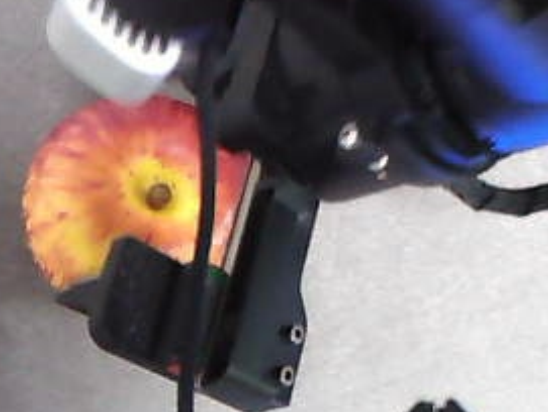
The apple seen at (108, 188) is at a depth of 29.9 centimeters.
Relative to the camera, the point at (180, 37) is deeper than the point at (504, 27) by 5.0 centimeters.
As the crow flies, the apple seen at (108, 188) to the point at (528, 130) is 14.7 centimeters.
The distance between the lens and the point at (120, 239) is 22.8 centimeters.
